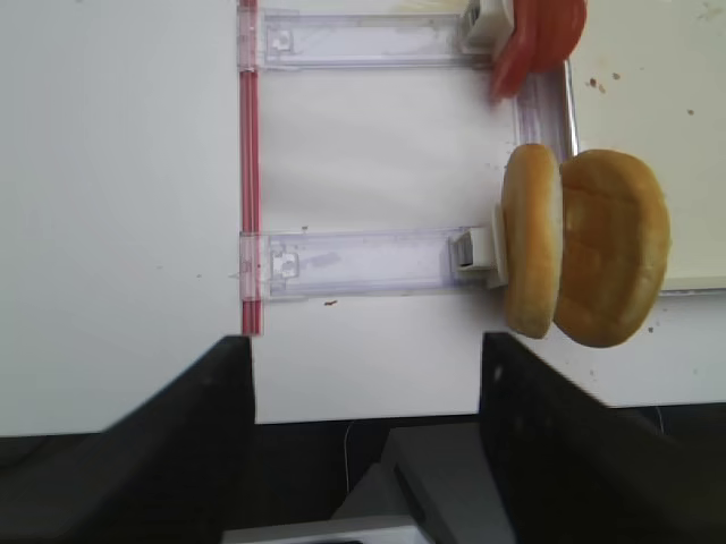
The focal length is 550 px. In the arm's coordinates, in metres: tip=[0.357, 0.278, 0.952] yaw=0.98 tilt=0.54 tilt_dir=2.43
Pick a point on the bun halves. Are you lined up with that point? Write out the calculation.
Bun halves: pixel (584, 243)
Where the gripper would land: (338, 349)
Offset right in the image ≈ 0.113 m
Offset up in the image ≈ 0.051 m
Image right, in the arm's axes = (cos(yaw), sin(yaw)) = (cos(0.98), sin(0.98)) = (0.557, 0.830)
Image up, in the arm's axes = (-sin(yaw), cos(yaw)) = (-0.830, 0.557)
Move = offset right * image right + offset up * image up = 0.113 * (0.557, 0.830) + 0.051 * (-0.830, 0.557) = (0.021, 0.122) m
Target = tip + move = (0.357, 0.278) + (0.021, 0.122) = (0.378, 0.400) m
Length of the move = sqrt(0.021^2 + 0.122^2) = 0.124 m
Lined up (within 0.02 m)? 0.124 >= 0.02, so no
